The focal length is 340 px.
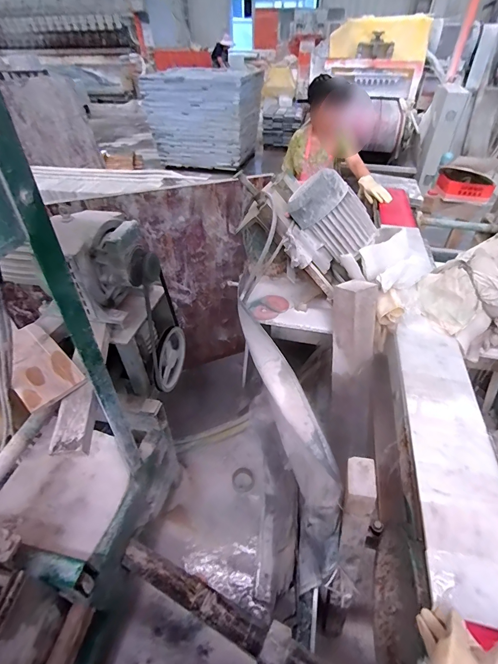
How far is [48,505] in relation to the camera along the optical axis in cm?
90.7

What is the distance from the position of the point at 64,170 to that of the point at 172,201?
35.63 inches

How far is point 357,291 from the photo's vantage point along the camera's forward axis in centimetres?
82.9

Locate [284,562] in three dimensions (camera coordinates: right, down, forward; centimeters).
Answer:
(11.0, 71.1, 105.3)

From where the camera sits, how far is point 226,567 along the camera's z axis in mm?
1171

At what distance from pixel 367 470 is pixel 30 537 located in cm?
82.1

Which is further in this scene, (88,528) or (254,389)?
(254,389)

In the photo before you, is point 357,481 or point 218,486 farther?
point 218,486

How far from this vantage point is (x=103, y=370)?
2.313ft

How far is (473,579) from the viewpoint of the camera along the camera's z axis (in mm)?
489

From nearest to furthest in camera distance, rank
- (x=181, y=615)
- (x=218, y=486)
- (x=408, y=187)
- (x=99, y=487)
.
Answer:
(x=99, y=487)
(x=181, y=615)
(x=218, y=486)
(x=408, y=187)

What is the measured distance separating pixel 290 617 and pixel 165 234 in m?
1.213

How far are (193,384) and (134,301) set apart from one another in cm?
78.1

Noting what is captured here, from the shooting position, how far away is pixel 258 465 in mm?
1418

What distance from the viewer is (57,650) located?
74.1 centimetres

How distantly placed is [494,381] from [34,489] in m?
1.751

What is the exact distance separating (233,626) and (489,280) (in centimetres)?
102.2

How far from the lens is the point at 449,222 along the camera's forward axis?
176.4cm

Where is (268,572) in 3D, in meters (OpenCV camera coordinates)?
(0.064, 0.799, 1.139)

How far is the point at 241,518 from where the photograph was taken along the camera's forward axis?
1271 mm

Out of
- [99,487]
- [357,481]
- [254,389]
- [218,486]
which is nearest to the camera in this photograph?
[357,481]

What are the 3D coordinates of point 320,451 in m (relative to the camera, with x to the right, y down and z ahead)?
(0.157, 0.262, 0.750)

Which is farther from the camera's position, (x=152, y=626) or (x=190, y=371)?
(x=190, y=371)
